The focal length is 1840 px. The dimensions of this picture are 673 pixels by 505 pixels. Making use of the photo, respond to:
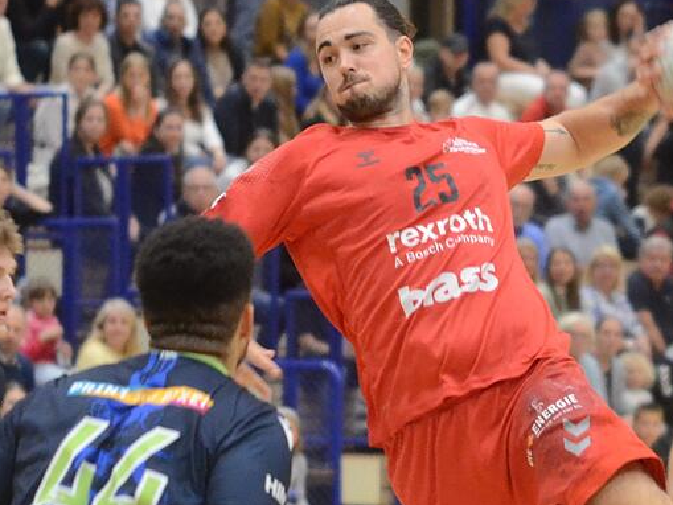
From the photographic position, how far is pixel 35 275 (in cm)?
1307

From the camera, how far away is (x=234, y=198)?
6104 mm

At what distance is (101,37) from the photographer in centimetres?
1430

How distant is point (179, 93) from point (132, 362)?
10.2 meters

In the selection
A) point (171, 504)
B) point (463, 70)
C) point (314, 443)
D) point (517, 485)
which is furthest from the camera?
point (463, 70)

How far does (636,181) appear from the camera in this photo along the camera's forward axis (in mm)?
17286

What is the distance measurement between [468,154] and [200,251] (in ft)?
7.55

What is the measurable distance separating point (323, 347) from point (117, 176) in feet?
6.45

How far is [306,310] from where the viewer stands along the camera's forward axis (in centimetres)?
1339

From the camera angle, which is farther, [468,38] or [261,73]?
[468,38]

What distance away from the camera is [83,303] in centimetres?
1310

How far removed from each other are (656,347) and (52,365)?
5.04m

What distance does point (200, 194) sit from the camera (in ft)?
43.6

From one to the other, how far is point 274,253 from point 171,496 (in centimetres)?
929

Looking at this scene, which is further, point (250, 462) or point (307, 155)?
point (307, 155)

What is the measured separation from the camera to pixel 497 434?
590cm

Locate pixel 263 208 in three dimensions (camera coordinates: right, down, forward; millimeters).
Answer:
(-241, -147, 6088)

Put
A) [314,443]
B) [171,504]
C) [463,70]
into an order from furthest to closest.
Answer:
[463,70] > [314,443] > [171,504]

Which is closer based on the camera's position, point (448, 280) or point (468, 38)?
point (448, 280)

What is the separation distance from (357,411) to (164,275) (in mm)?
9300

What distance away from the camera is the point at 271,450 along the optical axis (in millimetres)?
4163

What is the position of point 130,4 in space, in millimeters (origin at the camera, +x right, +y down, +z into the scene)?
(-1621, -1949, 14471)

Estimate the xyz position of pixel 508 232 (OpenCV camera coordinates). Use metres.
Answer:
(0.59, -0.07, 6.26)
